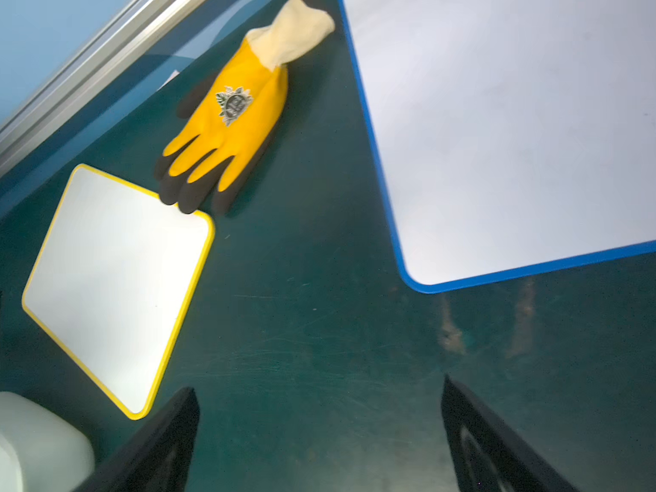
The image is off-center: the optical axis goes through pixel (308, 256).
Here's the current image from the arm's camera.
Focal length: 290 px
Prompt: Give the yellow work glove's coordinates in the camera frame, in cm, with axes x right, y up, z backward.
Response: (-9.8, 9.2, -29.9)

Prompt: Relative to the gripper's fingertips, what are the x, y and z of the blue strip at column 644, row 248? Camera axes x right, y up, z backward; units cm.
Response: (20.5, 4.8, -8.1)

